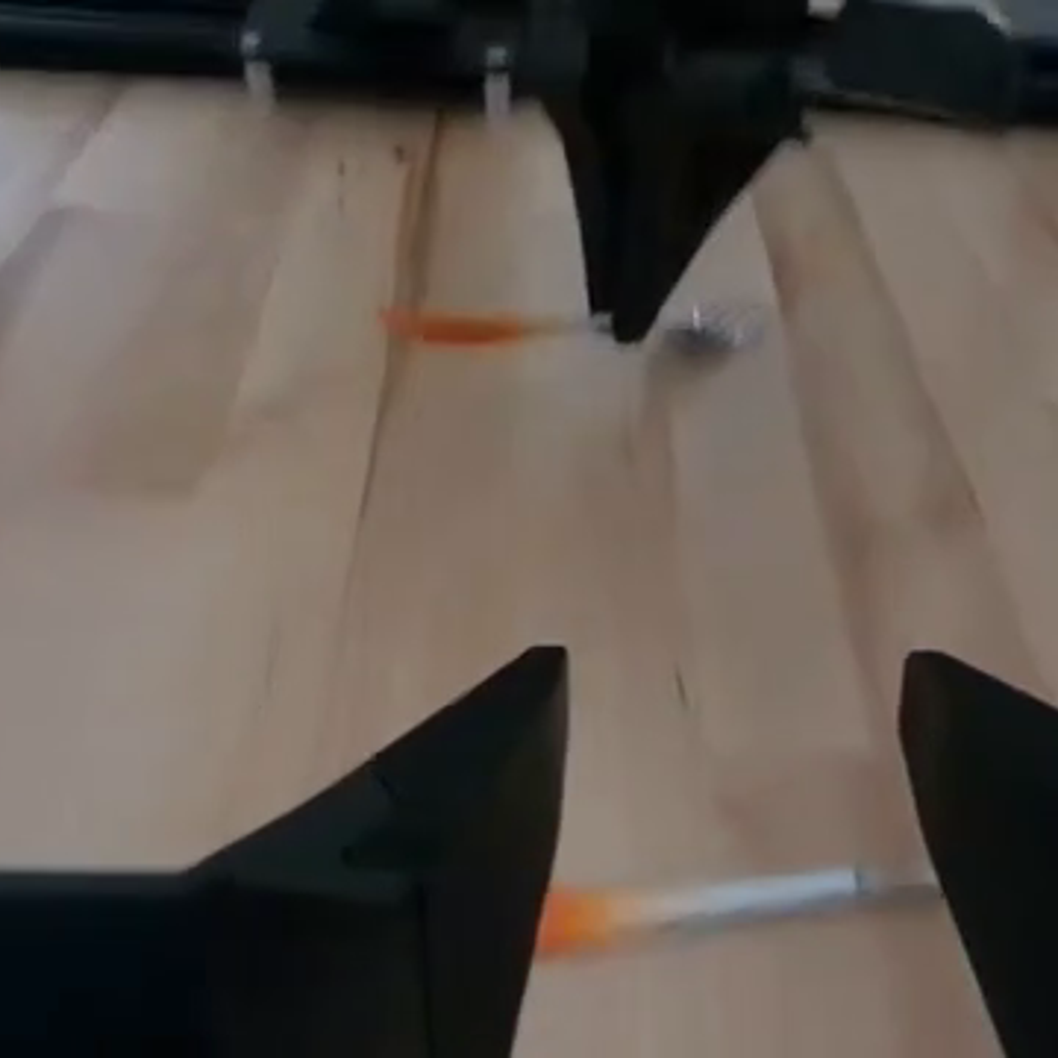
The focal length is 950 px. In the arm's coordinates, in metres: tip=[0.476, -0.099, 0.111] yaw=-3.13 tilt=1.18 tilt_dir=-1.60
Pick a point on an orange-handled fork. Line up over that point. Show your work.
Orange-handled fork: pixel (700, 903)
Where the gripper would land: (666, 1048)
Gap right in the picture ≈ 0.007 m
Gap up in the picture ≈ 0.027 m
Picture right, in the arm's axes = (cos(yaw), sin(yaw)) = (cos(-3.13), sin(-3.13)) = (-1.000, -0.012)
Picture up, in the arm's axes = (-sin(yaw), cos(yaw)) = (0.012, -1.000)
Move = gap right × picture right + gap up × picture up = 0.007 × (-1.000, -0.012) + 0.027 × (0.012, -1.000) = (-0.007, -0.027) m
New position = tip + move = (0.476, -0.099) + (-0.007, -0.027) = (0.469, -0.126) m
Length of the move = √((-0.007)² + (-0.027)²) = 0.028 m
Lined up before moving (within 0.02 m)? 0.028 ≥ 0.02, so no
